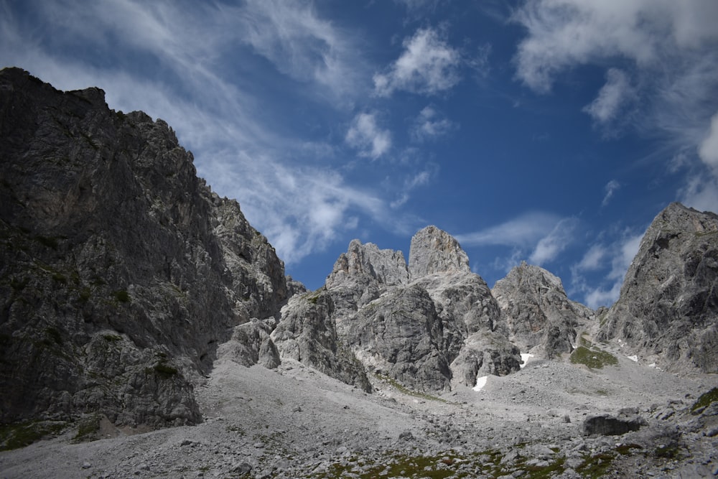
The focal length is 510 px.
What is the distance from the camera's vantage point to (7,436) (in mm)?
50406

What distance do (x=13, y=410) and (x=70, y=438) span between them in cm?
779

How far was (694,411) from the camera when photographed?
126 feet

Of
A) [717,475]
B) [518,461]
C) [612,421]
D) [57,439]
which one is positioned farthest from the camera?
[57,439]

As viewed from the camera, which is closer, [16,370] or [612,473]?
[612,473]

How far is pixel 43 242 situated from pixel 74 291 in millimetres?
10756

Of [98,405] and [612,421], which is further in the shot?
[98,405]

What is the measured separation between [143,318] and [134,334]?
5.18 metres

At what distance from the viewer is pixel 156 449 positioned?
1973 inches

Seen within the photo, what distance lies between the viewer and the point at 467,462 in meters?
39.3

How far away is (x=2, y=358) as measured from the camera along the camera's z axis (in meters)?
56.8

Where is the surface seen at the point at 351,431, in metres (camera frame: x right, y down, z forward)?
(-1.04, 26.51, 70.38)

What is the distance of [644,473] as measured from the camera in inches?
1029

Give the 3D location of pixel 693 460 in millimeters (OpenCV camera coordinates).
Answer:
(16941, 11209, 25797)

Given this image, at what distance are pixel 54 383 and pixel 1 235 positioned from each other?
23984 mm

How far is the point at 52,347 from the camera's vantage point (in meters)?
61.7

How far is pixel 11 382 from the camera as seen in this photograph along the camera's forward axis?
55844 mm

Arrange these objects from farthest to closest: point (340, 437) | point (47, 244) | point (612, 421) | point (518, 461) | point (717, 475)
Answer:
point (47, 244) → point (340, 437) → point (612, 421) → point (518, 461) → point (717, 475)

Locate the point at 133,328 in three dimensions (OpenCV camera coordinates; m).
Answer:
(-33.58, 13.24, 75.69)

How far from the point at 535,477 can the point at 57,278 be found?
6610cm

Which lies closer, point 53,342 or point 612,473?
point 612,473

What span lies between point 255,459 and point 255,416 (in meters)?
25.8

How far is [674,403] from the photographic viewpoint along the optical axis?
5781 centimetres
